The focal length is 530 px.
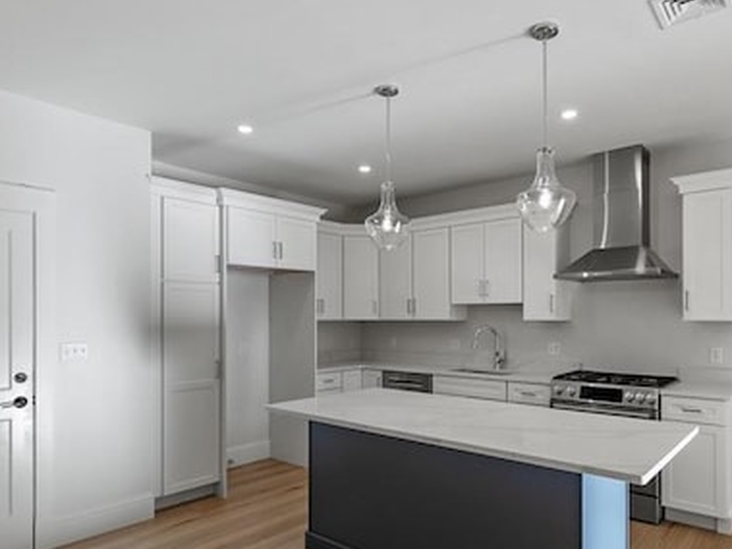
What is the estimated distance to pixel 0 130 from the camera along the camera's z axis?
3367 mm

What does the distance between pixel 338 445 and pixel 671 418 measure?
2.32 metres

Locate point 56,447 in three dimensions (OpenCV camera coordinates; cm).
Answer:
(-196, 111, 346)

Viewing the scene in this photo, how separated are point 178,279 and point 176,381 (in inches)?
31.0

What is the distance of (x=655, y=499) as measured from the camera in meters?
3.52

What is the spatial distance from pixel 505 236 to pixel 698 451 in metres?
2.34

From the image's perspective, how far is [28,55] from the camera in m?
2.92

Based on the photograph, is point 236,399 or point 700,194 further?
point 236,399

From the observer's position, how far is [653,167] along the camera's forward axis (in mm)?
4300

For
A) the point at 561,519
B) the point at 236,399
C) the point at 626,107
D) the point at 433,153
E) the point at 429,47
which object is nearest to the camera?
the point at 561,519

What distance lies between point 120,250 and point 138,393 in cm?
102

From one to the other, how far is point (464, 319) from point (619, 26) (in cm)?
335

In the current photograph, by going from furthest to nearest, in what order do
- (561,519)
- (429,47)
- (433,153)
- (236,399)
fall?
(236,399) → (433,153) → (429,47) → (561,519)

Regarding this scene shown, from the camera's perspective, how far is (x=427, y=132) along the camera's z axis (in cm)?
395

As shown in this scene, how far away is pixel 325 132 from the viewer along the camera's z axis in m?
3.98

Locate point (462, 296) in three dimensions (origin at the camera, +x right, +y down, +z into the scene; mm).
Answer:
(957, 227, 5157)

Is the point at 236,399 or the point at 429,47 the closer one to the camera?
the point at 429,47

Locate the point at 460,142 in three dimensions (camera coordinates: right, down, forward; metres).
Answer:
(0.74, -1.01, 4.17)

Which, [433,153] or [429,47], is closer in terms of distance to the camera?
[429,47]

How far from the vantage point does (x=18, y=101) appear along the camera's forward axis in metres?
3.44

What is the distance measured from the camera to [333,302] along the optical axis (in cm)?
561

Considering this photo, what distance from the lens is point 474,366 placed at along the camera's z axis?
535cm

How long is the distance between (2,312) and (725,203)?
481 centimetres
